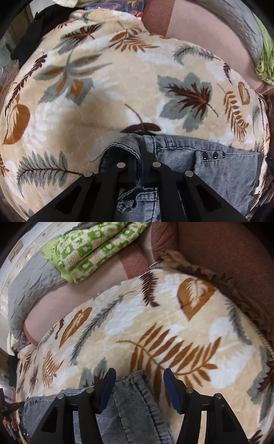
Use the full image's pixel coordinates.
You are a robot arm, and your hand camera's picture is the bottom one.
What depth would a depth sensor at the camera report for the pants at (130, 406)? Answer in cm.
=> 13.8
Which one is closer up, the point at (215, 392) or the blanket at (171, 328)?
=> point at (215, 392)
how far away is the point at (108, 254) from the camera in this shot
Answer in cm.
=> 24.9
How far from the pants at (130, 406) is the blanket at (171, 328)? Answer in cm.
=> 15.5
From where this photo was taken, how far away is the point at (131, 255)? Answer in cm.
=> 31.7
Work out how far the point at (217, 285) is from the camera's viewpoint. Answer in cm.
=> 19.2
Tell me how much more distant the point at (151, 362) is than the point at (171, 423). Answer in cm.
=> 5.9
Tell me the distance from the viewpoint to the point at (104, 331). Answer in cm.
=> 24.0
